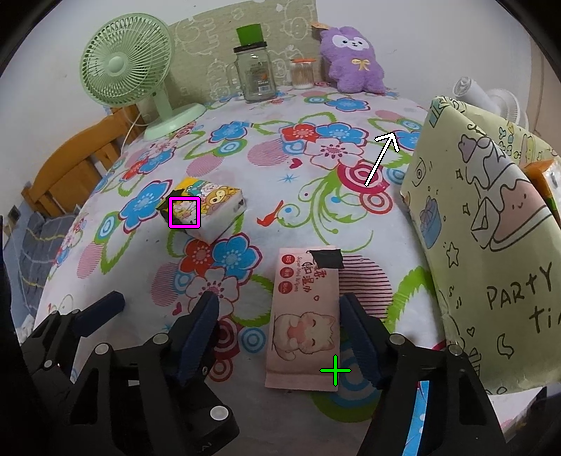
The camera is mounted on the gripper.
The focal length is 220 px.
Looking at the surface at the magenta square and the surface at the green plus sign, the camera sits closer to the surface at the green plus sign.
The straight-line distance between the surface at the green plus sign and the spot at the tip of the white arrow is 28.5cm.
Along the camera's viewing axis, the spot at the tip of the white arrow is 23.9cm out.
